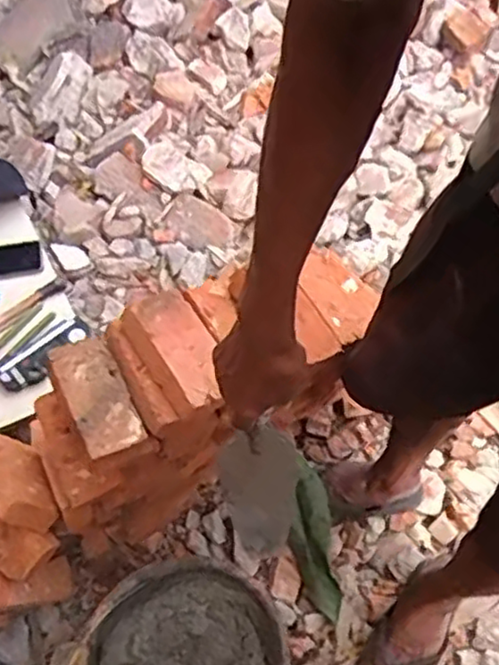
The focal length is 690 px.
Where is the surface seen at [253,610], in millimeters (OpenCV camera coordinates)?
(4, 387, 933)

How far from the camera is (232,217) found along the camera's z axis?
1.433m

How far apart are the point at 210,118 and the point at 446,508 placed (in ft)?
3.185

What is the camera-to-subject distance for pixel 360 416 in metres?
1.225

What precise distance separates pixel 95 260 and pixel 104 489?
65.0 cm

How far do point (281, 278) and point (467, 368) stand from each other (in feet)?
1.122

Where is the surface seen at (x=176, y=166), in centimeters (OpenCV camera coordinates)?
(-16.1, -34.8, 149.7)

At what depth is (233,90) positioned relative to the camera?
1633 mm

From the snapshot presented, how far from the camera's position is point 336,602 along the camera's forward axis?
1.107 m

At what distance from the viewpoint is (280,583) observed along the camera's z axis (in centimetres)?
109.9

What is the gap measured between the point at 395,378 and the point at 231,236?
66.8cm

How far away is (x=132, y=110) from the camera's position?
62.08 inches

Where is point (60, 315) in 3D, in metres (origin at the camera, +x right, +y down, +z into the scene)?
(-0.345, -0.028, 1.234)

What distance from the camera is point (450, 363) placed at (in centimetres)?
80.0

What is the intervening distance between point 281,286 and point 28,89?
128.3 centimetres

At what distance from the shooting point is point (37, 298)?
4.121 feet

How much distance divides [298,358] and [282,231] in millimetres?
121

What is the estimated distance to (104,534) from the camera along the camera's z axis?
1.016m
